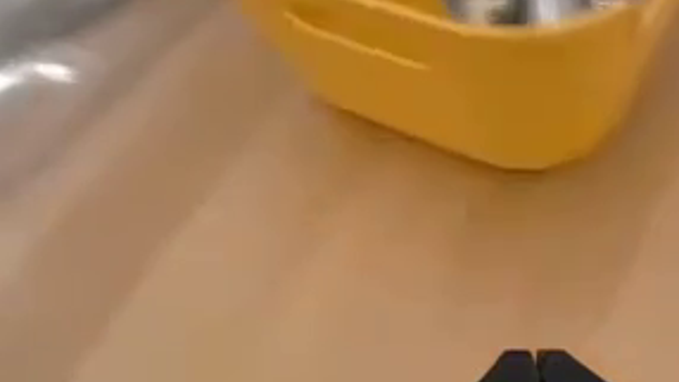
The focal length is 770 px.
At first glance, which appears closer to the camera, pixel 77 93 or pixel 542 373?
pixel 542 373

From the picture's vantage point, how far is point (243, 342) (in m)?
0.244

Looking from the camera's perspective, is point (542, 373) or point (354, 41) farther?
point (354, 41)

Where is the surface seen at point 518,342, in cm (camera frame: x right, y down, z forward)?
(5.2, 4.4, 21.6)

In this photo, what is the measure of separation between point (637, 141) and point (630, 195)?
0.021 meters

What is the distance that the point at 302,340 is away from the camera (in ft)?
0.781

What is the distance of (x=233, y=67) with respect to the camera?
0.313 meters

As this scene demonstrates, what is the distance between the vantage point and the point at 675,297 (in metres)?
0.208

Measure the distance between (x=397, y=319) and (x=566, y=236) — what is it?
58 mm

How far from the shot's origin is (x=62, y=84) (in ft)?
1.098

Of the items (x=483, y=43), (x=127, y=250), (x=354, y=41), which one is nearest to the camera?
(x=483, y=43)

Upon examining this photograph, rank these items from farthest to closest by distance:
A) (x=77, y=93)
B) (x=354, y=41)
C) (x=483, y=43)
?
(x=77, y=93) > (x=354, y=41) > (x=483, y=43)

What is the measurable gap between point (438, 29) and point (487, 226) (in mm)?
71

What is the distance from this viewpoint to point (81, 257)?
0.282 m

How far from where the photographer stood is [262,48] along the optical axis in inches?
12.37

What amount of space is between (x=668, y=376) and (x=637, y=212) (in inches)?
2.10

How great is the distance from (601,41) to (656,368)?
0.295 feet

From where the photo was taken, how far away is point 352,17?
0.707 feet

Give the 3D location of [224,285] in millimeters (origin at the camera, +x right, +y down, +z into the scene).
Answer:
(-36, 31, 257)

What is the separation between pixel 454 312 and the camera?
0.228 meters

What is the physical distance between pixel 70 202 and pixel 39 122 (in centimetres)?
4.6

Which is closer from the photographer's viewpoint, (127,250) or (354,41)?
(354,41)

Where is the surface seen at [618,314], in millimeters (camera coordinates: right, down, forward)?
(80, 36, 211)
